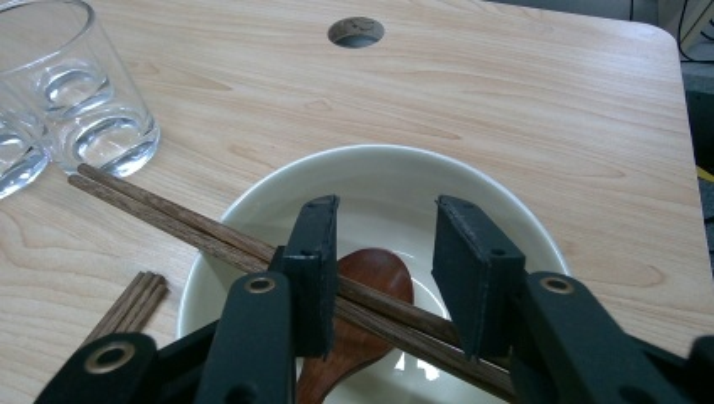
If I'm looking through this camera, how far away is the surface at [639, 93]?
10.1 in

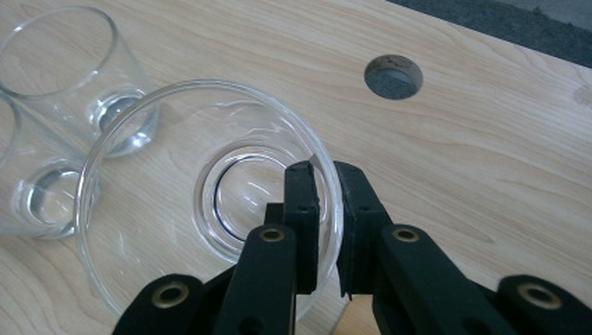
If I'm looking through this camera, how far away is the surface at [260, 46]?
11.1 in

